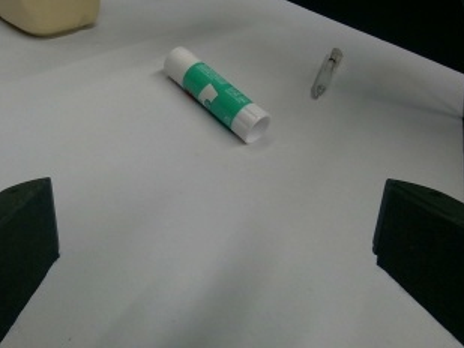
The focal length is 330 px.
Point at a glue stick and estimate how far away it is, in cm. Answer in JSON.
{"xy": [219, 96], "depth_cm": 23.3}
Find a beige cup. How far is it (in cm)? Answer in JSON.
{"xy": [47, 11], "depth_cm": 25.7}
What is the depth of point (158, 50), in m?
0.309
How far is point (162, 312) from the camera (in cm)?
13.9
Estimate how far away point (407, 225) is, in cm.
7.0
